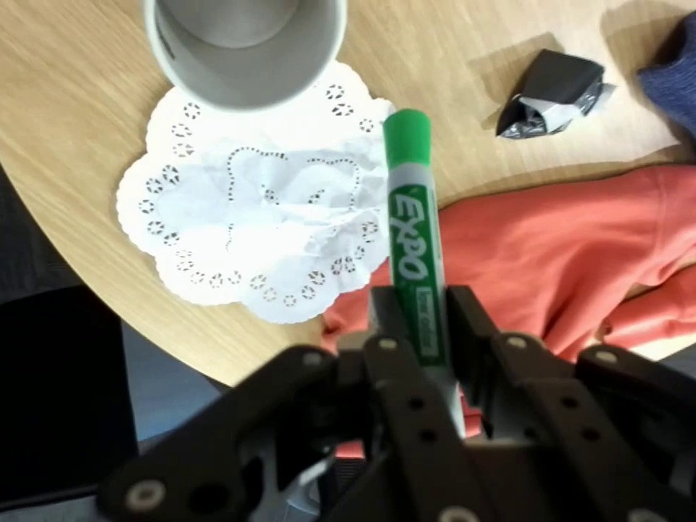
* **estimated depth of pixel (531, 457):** 3.7 inches.
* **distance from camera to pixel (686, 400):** 4.2 inches.
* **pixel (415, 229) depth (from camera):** 6.6 inches.
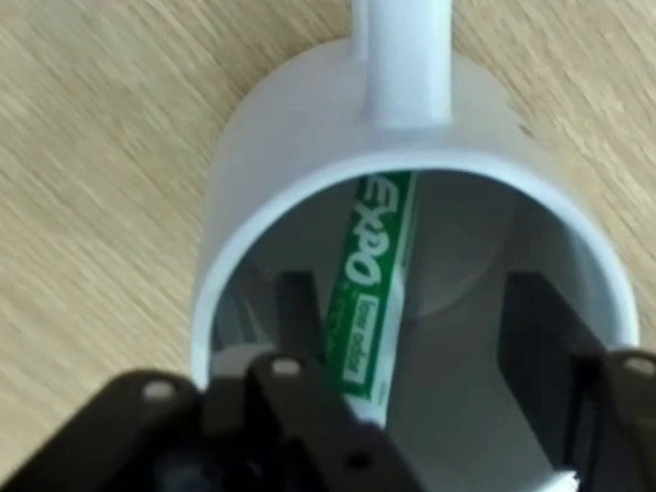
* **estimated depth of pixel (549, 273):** 8.5 inches.
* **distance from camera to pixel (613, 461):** 4.4 inches.
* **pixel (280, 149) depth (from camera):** 6.8 inches.
